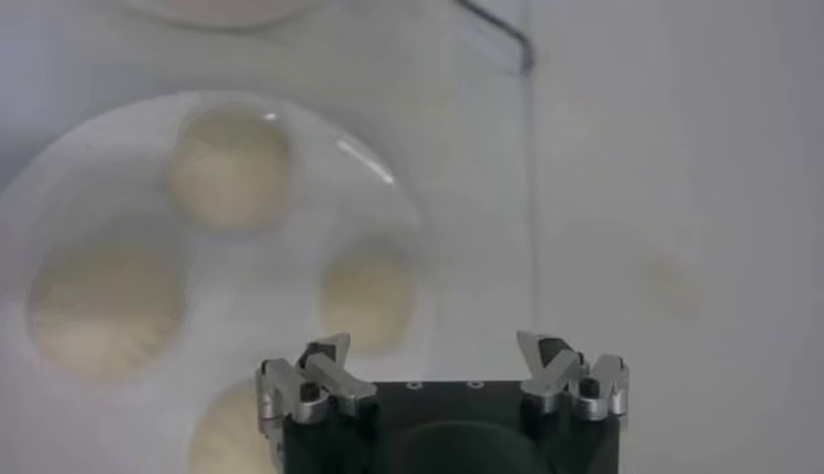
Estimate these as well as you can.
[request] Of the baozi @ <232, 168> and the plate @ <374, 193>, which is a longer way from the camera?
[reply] the plate
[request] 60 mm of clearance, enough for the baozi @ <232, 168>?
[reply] No.
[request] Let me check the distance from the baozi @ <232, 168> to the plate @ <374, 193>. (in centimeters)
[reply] The distance is about 13.3 cm.
